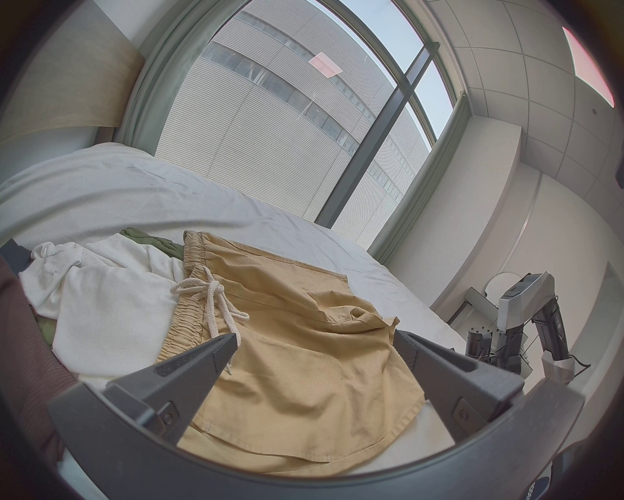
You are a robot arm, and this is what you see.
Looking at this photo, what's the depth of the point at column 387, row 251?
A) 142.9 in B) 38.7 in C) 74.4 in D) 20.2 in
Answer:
C
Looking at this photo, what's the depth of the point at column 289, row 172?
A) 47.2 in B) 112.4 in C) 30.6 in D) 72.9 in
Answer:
A
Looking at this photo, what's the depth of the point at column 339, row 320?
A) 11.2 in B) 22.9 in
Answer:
A
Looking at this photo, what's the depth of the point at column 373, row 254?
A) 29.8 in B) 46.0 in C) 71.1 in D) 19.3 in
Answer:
C
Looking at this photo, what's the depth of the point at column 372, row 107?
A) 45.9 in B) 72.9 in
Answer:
A
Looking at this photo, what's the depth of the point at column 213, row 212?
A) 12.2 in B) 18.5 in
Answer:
B
